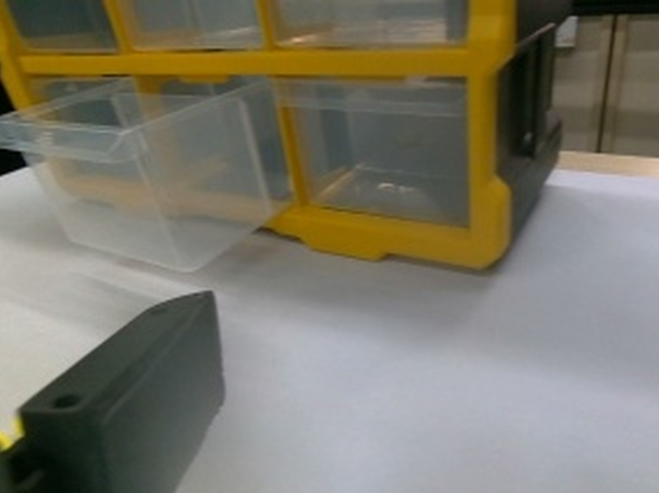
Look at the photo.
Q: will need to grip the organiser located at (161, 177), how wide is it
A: 0.138 metres
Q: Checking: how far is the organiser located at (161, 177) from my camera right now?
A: 0.241 metres
